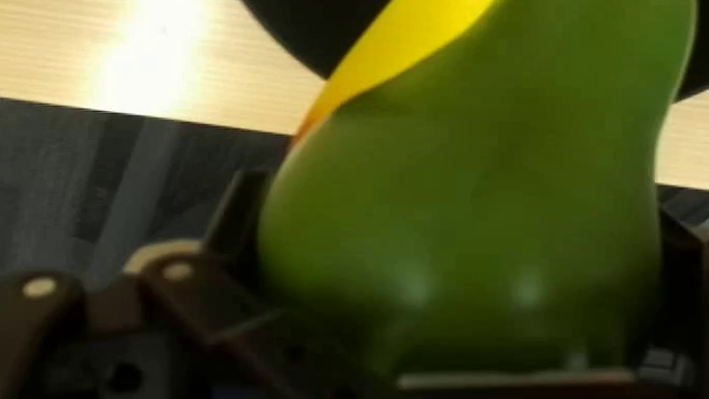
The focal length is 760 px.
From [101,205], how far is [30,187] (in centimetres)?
12.6

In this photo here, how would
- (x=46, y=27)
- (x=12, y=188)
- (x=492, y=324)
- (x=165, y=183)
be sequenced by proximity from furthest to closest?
(x=12, y=188) > (x=165, y=183) > (x=46, y=27) > (x=492, y=324)

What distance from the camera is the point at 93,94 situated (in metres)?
0.310

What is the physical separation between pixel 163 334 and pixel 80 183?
1.263 metres

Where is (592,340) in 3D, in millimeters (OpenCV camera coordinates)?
(34, 20, 111)

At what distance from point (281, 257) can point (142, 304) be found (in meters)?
0.022

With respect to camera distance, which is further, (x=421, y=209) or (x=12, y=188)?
(x=12, y=188)

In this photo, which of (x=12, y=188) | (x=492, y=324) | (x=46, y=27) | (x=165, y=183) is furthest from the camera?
(x=12, y=188)

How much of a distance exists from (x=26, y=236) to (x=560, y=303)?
4.693ft

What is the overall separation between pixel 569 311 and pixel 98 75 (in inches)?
9.62

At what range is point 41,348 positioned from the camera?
0.318 feet

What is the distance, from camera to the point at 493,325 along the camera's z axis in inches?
4.24

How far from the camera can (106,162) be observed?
1.249m

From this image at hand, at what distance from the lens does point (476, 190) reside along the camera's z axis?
0.376 feet

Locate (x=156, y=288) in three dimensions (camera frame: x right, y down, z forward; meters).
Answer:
(-0.028, 0.013, 0.107)

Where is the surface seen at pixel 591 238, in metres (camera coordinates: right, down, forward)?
(0.035, 0.006, 0.115)

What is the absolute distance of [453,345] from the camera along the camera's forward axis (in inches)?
4.23

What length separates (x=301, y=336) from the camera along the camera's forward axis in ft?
0.299

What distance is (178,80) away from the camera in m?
0.302

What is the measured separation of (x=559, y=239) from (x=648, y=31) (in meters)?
0.044

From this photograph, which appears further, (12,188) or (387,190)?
(12,188)

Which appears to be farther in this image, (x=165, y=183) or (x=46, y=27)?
(x=165, y=183)

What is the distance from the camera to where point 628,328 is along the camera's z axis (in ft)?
0.378
